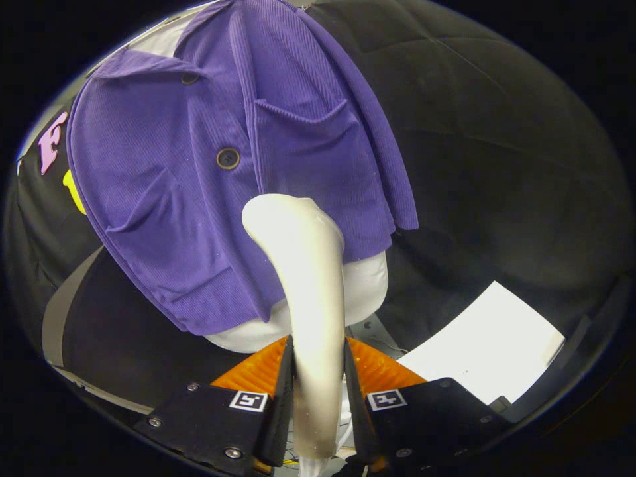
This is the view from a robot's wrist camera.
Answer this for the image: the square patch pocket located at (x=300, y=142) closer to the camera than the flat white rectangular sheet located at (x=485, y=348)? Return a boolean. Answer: True
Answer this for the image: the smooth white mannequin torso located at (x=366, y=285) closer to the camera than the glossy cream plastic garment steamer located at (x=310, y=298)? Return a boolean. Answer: False
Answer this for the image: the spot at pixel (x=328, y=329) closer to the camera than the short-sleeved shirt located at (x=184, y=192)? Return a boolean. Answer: True
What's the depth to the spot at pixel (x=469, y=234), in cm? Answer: Approximately 55.7 cm.
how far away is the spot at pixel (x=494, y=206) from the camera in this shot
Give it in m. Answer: It's about 0.435 m away.
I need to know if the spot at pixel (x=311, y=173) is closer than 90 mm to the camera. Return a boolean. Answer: False
